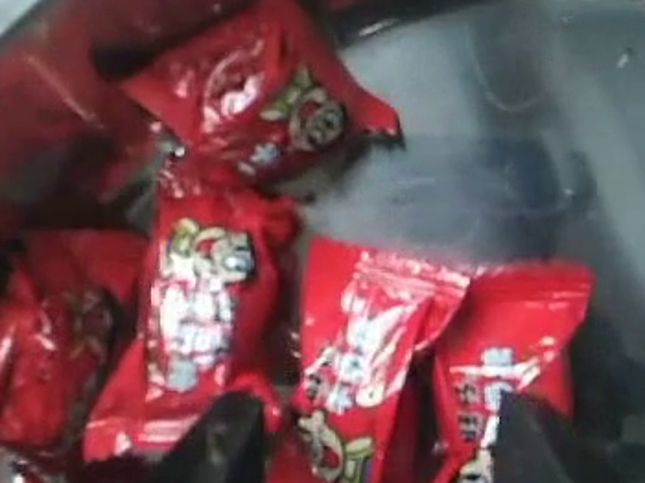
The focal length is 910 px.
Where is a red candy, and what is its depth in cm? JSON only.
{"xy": [253, 93], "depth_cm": 13.4}
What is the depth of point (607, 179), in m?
0.142
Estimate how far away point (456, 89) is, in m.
0.145
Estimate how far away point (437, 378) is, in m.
0.127
